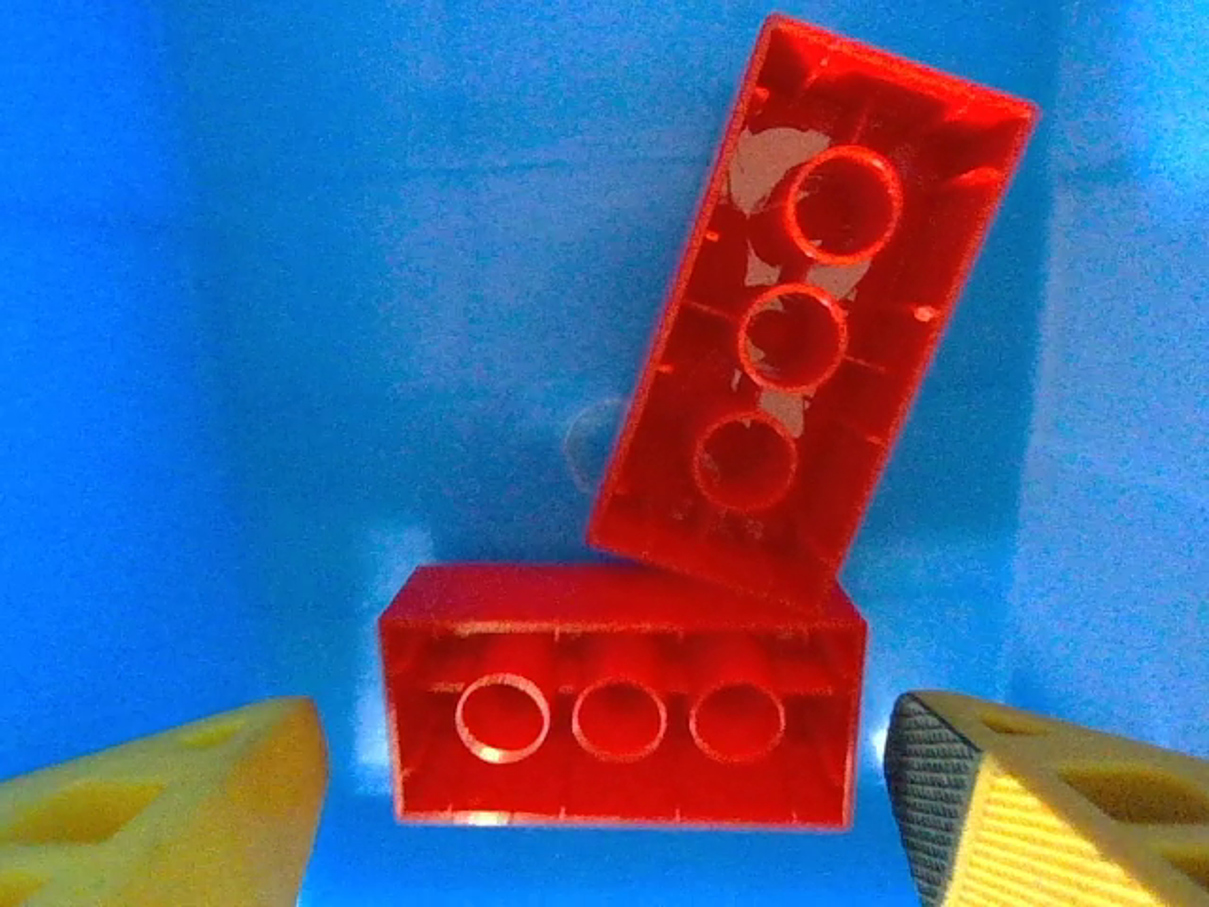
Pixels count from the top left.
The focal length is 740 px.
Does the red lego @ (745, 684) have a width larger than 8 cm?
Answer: No
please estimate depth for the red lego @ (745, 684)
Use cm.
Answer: Approx. 9.8 cm
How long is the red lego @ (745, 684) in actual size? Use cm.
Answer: Approx. 6.4 cm
